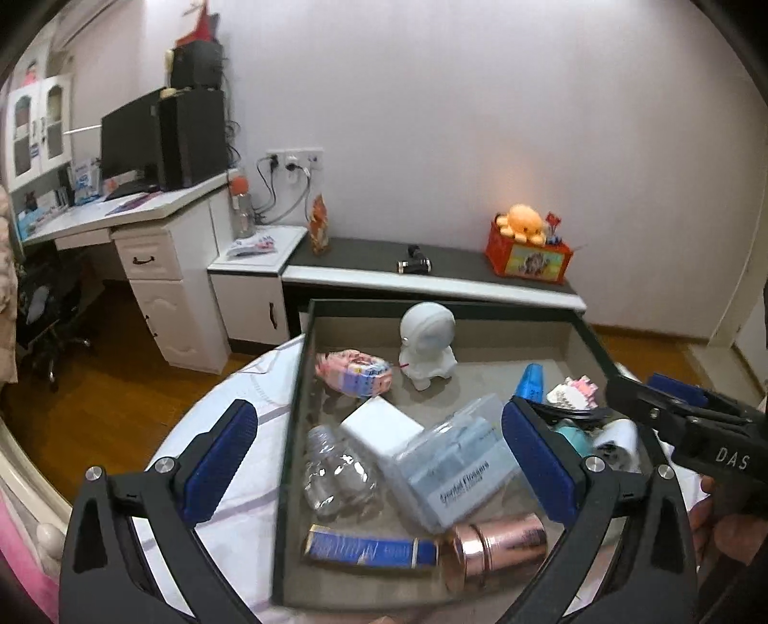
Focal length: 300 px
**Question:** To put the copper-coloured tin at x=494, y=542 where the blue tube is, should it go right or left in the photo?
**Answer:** left

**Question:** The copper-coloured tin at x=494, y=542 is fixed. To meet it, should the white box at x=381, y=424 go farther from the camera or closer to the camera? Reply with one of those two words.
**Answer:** closer

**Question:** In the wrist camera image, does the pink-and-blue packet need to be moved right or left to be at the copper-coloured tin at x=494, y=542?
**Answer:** right

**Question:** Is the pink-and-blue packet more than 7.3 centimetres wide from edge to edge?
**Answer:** no

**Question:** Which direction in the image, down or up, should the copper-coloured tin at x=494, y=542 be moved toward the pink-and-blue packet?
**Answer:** up

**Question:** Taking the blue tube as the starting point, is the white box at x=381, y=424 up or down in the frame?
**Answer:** up

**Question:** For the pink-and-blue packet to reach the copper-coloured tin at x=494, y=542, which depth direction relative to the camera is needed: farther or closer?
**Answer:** closer

